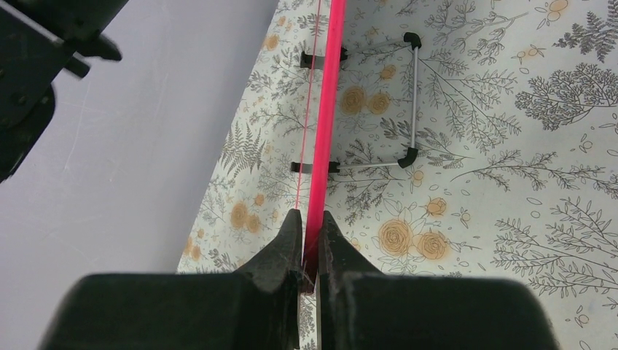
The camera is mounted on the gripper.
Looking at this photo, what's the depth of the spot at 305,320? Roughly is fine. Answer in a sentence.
In this image, the depth of the spot at 305,320 is roughly 97 millimetres.
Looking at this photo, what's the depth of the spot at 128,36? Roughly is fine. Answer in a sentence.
In this image, the depth of the spot at 128,36 is roughly 466 millimetres.
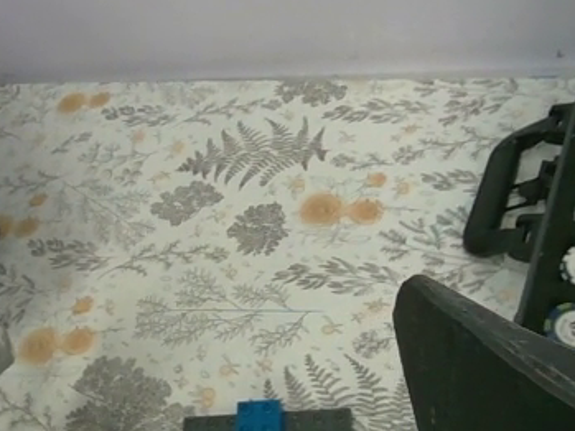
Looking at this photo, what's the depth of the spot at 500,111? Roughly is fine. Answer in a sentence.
In this image, the depth of the spot at 500,111 is roughly 696 millimetres.
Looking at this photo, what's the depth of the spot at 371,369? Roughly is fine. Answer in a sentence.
In this image, the depth of the spot at 371,369 is roughly 551 millimetres.
